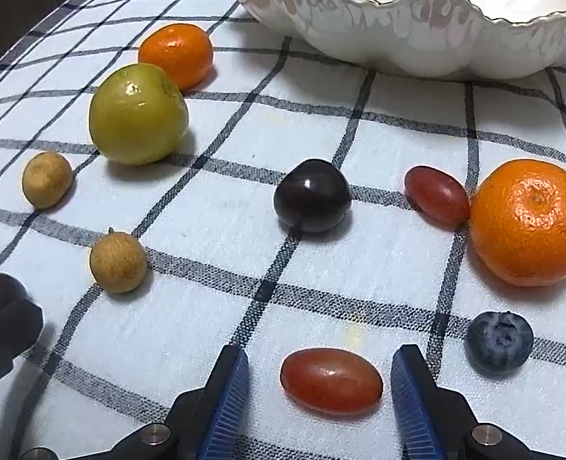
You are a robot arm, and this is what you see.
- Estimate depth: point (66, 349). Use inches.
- It's 5.3 in away.
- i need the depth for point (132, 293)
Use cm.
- 14.8 cm, roughly.
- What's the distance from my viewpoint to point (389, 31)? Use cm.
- I'd say 16.9 cm.
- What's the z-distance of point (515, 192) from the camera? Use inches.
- That's 4.9 in.
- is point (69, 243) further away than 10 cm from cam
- yes
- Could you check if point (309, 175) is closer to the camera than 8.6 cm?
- no
